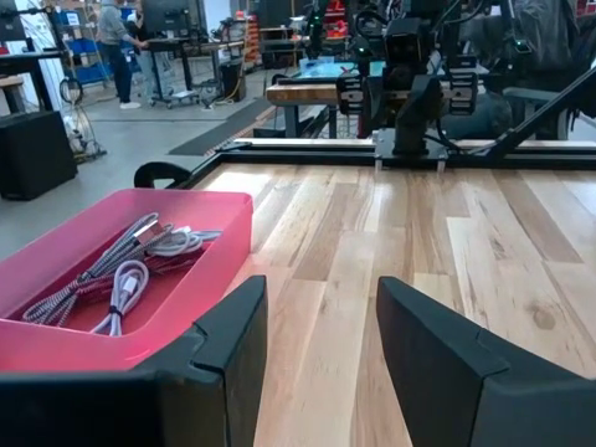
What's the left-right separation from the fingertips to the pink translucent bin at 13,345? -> Left 0.22 m.
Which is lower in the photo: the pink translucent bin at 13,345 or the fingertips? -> The pink translucent bin at 13,345.
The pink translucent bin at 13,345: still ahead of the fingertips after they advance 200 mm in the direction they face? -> No.
